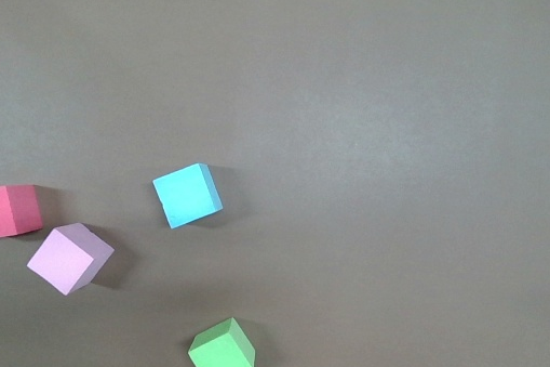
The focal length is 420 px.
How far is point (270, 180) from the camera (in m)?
0.547
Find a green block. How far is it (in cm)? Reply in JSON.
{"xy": [223, 353], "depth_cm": 51.6}
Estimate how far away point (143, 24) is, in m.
0.521
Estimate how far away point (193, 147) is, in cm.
54.1
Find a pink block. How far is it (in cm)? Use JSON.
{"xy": [71, 256], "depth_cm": 49.6}
